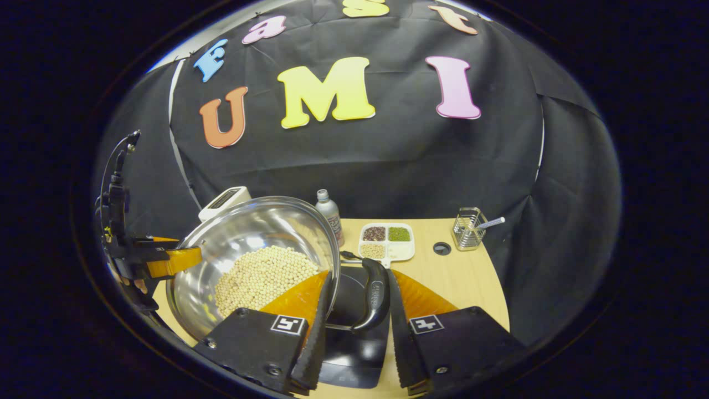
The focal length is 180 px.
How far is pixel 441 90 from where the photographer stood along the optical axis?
43.0cm

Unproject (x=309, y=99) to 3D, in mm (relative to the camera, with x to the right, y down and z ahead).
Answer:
(-171, -434, 530)

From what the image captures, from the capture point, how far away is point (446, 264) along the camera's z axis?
1.312ft

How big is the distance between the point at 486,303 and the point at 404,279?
14.41 inches

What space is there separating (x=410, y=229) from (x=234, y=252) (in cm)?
47.3

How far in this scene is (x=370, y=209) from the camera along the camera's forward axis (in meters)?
0.747

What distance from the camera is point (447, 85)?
0.410 meters

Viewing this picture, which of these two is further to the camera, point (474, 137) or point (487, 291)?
point (474, 137)

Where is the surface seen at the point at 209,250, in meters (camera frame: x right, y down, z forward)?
(-0.242, 0.087, 0.206)

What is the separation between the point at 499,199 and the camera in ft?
1.920

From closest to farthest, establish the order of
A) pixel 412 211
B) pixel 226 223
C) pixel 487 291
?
1. pixel 226 223
2. pixel 487 291
3. pixel 412 211

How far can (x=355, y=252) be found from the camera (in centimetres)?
48.8

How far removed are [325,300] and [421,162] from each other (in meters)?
0.614

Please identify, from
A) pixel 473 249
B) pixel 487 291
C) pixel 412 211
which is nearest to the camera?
pixel 487 291

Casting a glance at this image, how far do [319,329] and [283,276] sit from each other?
0.166 m

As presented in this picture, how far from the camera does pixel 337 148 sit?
24.54 inches

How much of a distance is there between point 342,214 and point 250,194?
0.471 m

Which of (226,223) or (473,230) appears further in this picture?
(473,230)

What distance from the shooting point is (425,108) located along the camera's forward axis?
487 millimetres

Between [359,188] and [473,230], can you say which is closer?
[473,230]

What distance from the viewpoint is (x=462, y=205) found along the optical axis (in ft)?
2.136

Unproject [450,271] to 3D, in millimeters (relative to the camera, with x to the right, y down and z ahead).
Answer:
(242, 196, 378)

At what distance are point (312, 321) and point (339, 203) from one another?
689mm
